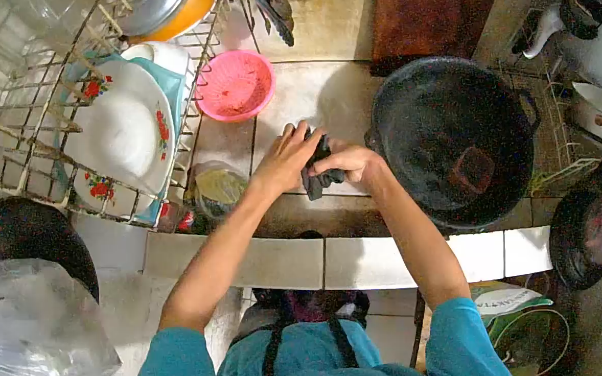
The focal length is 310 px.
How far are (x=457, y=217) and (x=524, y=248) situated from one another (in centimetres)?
18.8

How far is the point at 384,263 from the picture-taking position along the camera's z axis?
1.943 feet

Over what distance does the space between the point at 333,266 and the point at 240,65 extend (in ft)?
1.93

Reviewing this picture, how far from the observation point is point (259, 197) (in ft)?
1.50

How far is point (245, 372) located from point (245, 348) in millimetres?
92

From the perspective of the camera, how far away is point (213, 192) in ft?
2.45

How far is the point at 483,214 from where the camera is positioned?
66.6 cm

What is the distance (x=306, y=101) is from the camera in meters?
0.84

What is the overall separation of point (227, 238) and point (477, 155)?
602 mm

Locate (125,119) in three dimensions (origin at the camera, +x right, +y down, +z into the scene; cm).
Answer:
(-23.6, -9.1, 37.0)

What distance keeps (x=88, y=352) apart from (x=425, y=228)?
0.46 meters

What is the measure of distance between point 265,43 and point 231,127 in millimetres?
254

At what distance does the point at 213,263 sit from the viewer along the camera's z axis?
392 mm

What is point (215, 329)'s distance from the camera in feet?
3.87

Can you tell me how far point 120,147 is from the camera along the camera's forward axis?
382 mm

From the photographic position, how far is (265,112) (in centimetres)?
83.3

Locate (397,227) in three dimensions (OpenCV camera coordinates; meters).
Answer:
(0.144, 0.060, 0.454)

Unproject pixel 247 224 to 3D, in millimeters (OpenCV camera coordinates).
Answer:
(-76, 52, 441)
